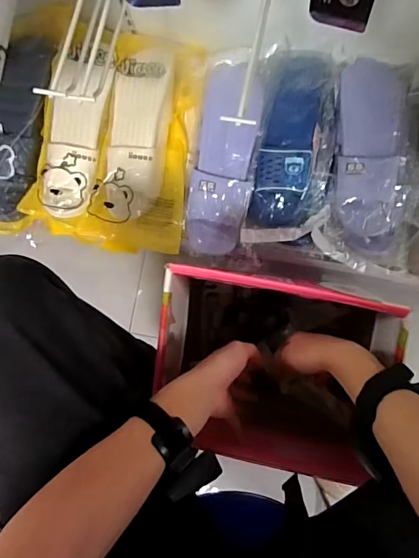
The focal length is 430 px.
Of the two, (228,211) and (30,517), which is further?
(228,211)

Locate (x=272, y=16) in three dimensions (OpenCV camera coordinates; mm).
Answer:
(109, -452, 777)

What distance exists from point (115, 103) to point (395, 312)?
0.632 m

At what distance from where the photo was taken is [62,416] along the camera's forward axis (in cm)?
39.8

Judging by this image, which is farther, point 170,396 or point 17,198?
point 17,198

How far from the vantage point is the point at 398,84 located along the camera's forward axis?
0.786m

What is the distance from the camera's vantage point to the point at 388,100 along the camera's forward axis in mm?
785

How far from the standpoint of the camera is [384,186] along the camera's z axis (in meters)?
0.764

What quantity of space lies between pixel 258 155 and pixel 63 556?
67.6 cm

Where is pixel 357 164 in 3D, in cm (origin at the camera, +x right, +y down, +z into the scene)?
(26.3, -20.2, 77.9)

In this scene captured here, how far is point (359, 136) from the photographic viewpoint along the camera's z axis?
0.796 m

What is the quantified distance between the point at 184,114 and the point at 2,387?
645 millimetres

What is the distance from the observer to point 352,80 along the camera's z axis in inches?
31.64

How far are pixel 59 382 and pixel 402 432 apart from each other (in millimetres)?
316

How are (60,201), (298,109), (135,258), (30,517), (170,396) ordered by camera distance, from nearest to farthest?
(30,517) < (170,396) < (298,109) < (60,201) < (135,258)

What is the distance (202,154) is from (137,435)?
561 mm

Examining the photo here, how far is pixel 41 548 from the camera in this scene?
1.013 ft

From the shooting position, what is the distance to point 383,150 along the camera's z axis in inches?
30.69

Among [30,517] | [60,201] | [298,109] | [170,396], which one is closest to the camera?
[30,517]

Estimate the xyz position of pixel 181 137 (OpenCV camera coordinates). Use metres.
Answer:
(-0.053, -0.270, 0.846)

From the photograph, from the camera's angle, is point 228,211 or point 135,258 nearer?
point 228,211

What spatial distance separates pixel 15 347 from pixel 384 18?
2.532 ft

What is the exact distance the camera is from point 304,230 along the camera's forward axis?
2.669ft
